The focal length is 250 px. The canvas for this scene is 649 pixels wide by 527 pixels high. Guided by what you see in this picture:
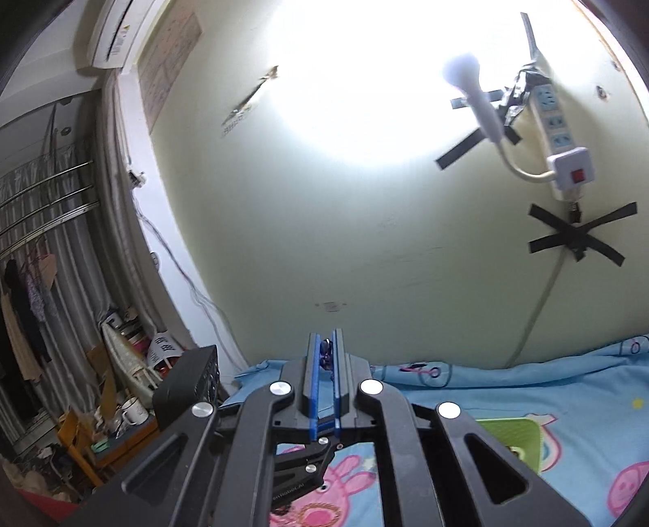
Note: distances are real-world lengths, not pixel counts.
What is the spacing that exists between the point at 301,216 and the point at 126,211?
2.870 ft

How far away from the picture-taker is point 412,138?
12.96 inches

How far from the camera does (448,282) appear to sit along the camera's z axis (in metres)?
0.379

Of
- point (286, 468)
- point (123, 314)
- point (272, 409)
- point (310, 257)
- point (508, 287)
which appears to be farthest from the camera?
point (123, 314)

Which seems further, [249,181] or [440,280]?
[249,181]

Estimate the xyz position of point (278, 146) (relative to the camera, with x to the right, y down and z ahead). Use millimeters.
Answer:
(-93, -240, 467)

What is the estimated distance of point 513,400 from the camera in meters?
0.279

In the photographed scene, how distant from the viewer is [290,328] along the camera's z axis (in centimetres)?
67.0

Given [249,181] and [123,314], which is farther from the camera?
[123,314]

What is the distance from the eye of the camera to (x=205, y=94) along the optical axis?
0.524 meters

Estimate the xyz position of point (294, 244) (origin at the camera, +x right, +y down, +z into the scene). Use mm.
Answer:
(-65, -41, 542)

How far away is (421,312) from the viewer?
0.427m

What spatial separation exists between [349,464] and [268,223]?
20.72 inches

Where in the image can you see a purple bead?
[326,349]

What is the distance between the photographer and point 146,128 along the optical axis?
76.9 centimetres

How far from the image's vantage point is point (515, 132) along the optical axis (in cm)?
23.5

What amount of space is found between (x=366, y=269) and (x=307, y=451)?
1.174 ft

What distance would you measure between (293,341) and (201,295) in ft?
1.442
